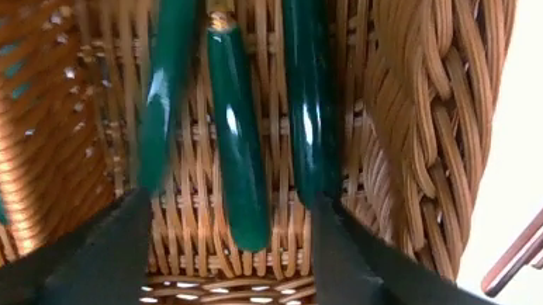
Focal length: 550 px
State whether the tray at (442,65) appears left or right of the gripper.
Answer:
Easy: right.
